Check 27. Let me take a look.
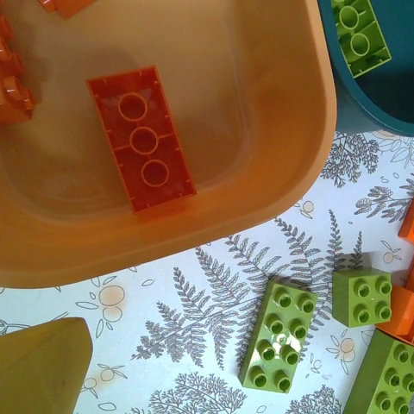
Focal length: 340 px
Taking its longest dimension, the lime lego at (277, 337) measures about 6.2 centimeters.
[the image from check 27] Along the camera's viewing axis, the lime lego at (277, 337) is 20.0 centimeters out.
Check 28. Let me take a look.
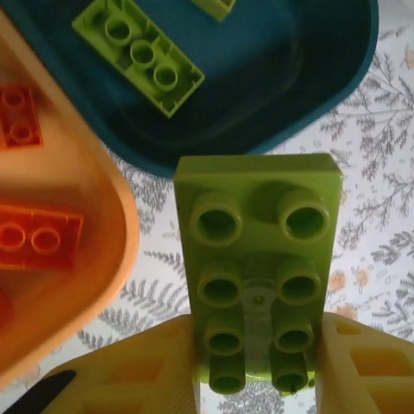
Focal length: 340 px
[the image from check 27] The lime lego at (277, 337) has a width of 3.2 centimeters.
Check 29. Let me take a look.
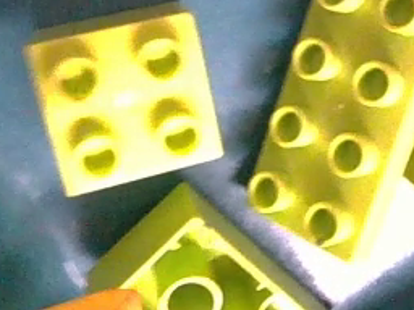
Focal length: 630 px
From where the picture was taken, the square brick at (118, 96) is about 12.1 centimeters away.
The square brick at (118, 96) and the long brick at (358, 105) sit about 4.9 centimeters from each other.
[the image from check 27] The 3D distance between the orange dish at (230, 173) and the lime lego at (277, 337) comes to 10.1 centimeters.
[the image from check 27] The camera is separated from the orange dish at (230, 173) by 19.1 centimeters.
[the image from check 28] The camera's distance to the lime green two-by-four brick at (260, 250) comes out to 7.1 centimeters.
